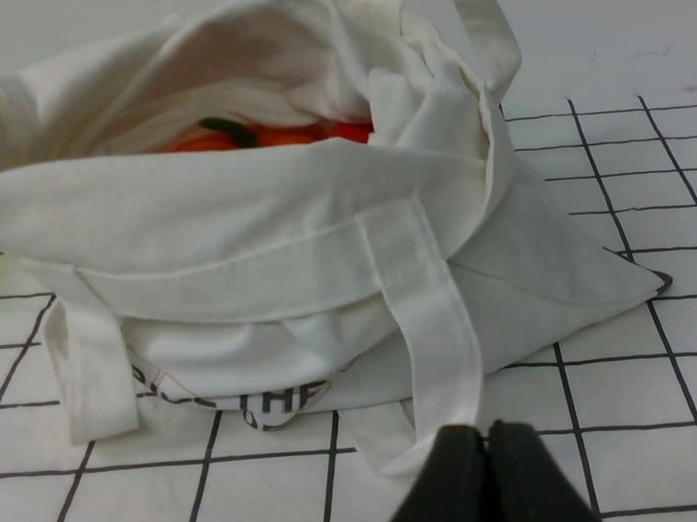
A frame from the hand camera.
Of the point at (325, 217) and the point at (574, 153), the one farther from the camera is the point at (574, 153).
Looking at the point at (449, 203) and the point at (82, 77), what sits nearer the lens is the point at (449, 203).
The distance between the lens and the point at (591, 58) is 558 mm.
